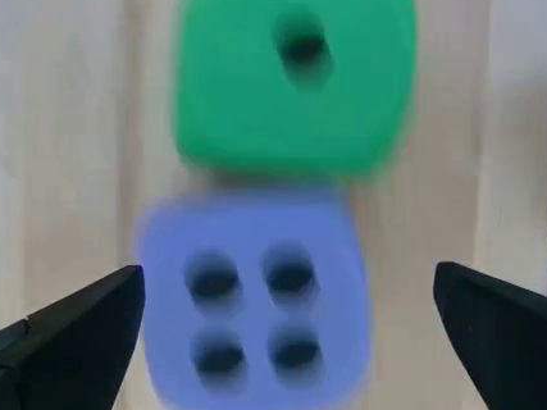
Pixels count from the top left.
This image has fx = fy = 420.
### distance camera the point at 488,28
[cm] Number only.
21.0

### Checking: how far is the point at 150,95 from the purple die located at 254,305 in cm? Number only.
12.7

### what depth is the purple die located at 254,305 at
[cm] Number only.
12.7

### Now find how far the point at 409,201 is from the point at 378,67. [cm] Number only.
10.3

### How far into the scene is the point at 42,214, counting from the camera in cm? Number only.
20.2

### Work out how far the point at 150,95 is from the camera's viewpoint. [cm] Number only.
20.4

